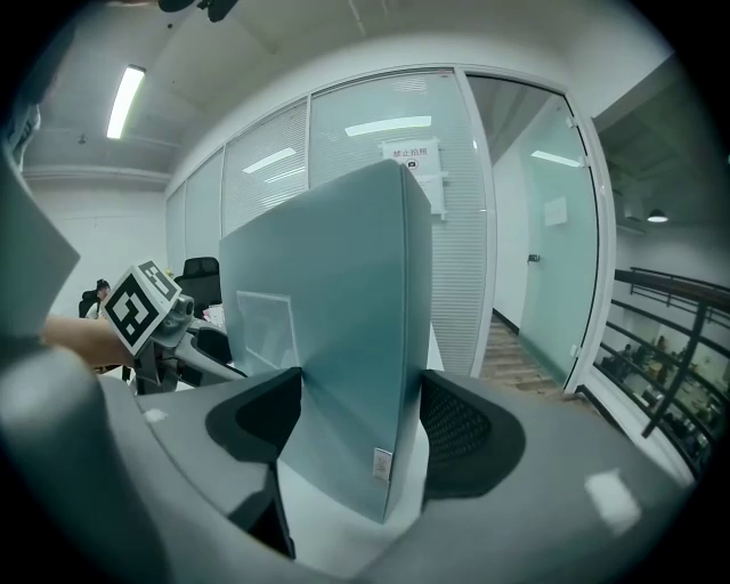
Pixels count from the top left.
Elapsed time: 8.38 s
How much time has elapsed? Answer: 8.38 s
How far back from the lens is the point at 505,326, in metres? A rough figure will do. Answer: About 1.96 metres
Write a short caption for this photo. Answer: A gripper holds a blue-grey file box in an office with frosted glass walls.
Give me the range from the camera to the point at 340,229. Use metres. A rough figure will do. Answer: About 0.07 metres
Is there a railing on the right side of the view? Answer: Yes, there is.
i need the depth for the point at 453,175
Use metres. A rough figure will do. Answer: About 0.78 metres
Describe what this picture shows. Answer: A fisheye view shows gripper fingers around an upright blue-grey box, with another gripper carrying a black-and-white marker cube on the left, and glass partitions, a door and a railing behind.
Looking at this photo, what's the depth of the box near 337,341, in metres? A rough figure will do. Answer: About 0.08 metres
